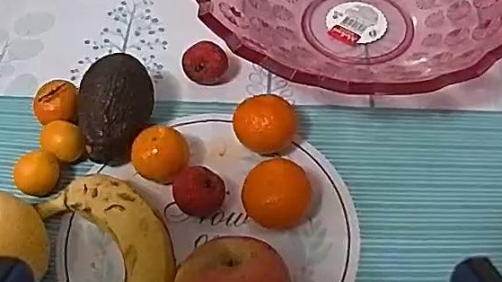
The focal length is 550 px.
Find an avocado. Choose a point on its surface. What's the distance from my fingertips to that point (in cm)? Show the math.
Where the fingertips would meet: pixel (246, 258), depth ≈ 12.9 cm
Avocado: pixel (117, 92), depth ≈ 38.1 cm
Forward = object depth − fingertip depth = 38.1 − 12.9 = 25.2 cm
Right of the fingertips ≈ -8.9 cm
Down from the fingertips ≈ -4.7 cm
Straight-line distance = √(forward² + right² + down²) = √(25.2² + (-8.9)² + (-4.7)²) = 27.1 cm
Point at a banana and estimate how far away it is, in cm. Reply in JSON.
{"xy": [112, 205], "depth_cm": 34.6}
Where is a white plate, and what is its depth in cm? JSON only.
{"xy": [321, 250], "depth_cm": 34.8}
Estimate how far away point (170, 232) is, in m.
0.364
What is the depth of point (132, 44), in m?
0.483
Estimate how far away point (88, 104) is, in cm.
38.1
